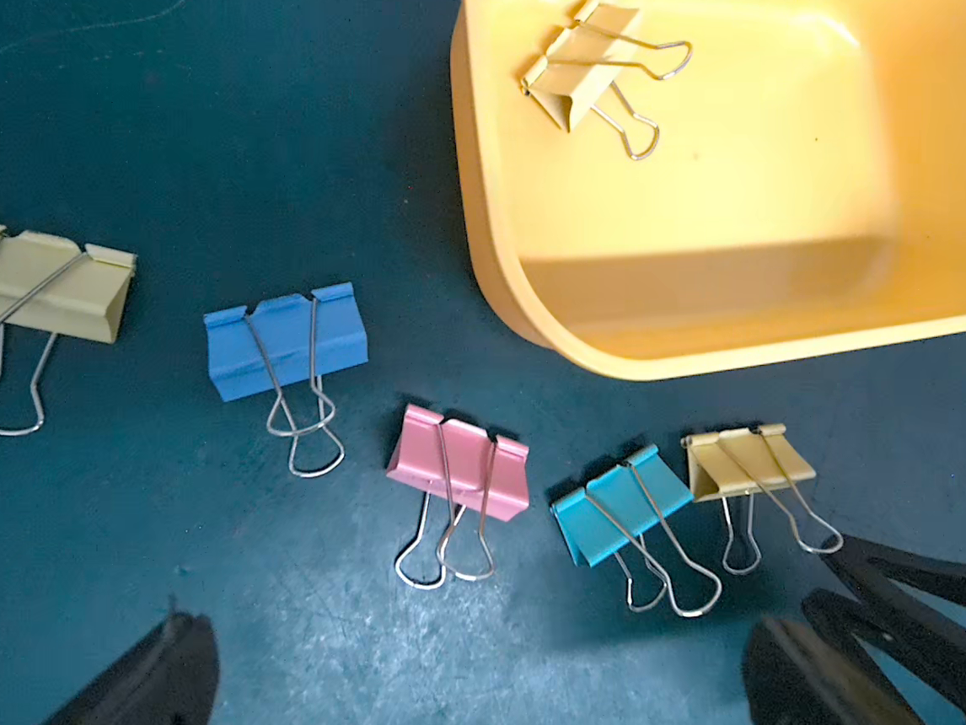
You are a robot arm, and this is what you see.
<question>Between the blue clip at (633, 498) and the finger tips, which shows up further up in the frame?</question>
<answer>the blue clip at (633, 498)</answer>
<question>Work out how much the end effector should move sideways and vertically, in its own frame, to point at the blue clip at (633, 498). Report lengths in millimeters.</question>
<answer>right 63mm, then down 75mm</answer>
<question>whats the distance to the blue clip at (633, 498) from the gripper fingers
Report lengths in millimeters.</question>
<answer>approx. 152mm</answer>
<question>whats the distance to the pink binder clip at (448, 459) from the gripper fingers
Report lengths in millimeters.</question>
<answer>approx. 113mm</answer>
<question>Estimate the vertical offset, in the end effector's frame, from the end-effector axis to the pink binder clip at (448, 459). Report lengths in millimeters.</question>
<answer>down 46mm</answer>
